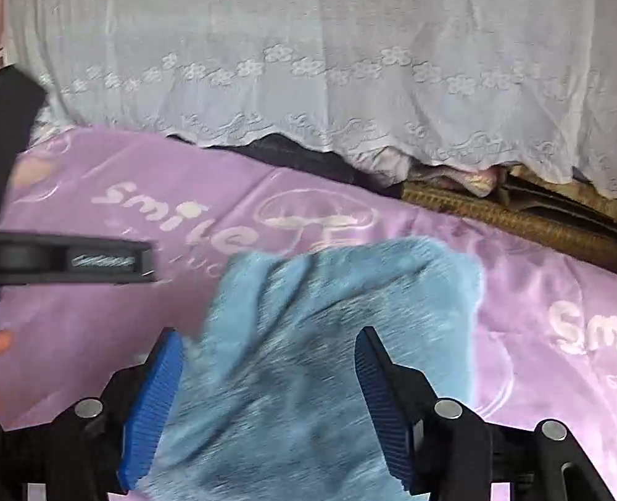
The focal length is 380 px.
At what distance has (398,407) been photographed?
0.081 metres

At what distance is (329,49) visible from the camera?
0.614 metres

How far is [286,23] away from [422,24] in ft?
0.801

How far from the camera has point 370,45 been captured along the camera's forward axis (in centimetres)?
58.7

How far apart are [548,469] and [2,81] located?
217 mm

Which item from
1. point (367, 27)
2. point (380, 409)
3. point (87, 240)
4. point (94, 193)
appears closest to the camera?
point (380, 409)

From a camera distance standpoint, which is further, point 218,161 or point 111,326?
point 218,161

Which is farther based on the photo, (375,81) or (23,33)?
(23,33)

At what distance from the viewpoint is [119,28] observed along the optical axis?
65.6 centimetres

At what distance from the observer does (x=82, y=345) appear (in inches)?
10.10

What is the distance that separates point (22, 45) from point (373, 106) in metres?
0.941

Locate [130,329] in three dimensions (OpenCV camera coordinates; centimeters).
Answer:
(-14.5, 6.6, 28.7)

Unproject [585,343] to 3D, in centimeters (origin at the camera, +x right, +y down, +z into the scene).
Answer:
(31.5, 10.5, 33.9)

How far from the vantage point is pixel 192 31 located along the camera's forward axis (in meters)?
0.644

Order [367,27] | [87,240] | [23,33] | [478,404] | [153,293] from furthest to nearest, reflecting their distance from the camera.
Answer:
[23,33]
[367,27]
[153,293]
[478,404]
[87,240]

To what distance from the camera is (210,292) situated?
0.354 metres

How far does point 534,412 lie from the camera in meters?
0.266

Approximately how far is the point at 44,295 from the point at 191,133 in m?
0.541

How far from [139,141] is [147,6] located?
30.4 centimetres

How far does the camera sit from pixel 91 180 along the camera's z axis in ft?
1.639

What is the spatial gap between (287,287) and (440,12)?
553 millimetres

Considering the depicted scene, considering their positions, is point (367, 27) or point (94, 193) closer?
point (94, 193)

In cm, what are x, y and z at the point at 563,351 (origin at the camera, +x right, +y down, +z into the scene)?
(27.2, 10.8, 33.1)
